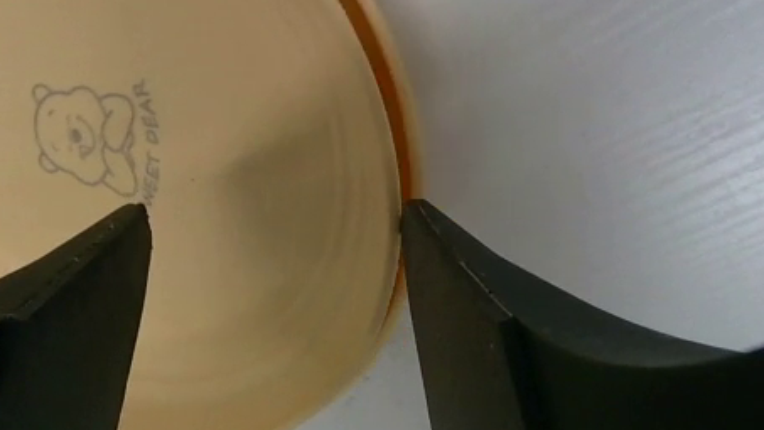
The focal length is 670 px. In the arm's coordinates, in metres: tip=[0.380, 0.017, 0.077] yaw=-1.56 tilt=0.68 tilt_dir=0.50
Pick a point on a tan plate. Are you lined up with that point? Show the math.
Tan plate: at (43, 19)
Where the gripper would land if lowered vertically: (321, 170)
Offset right in the image ≈ -0.083 m
Offset up in the image ≈ 0.039 m
Image right, in the arm's axes = (cos(yaw), sin(yaw)) = (cos(-1.56), sin(-1.56)) = (0.011, -1.000)
Image up, in the arm's axes = (-sin(yaw), cos(yaw)) = (1.000, 0.011)
Move = offset right × image right + offset up × image up = -0.083 × (0.011, -1.000) + 0.039 × (1.000, 0.011) = (0.038, 0.083) m
Goal = tip + move = (0.380, 0.017) + (0.038, 0.083) = (0.418, 0.100) m
Length of the move = √(0.038² + 0.083²) = 0.091 m
Lined up (within 0.02 m)? 0.091 ≥ 0.02, so no
